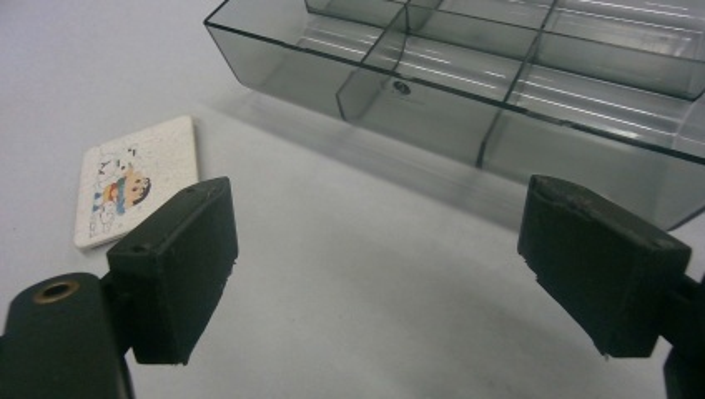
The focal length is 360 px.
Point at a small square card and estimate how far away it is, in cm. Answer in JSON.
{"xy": [138, 168], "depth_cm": 16.6}
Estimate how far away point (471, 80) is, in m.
0.163
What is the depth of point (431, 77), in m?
0.168
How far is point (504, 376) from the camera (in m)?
0.110
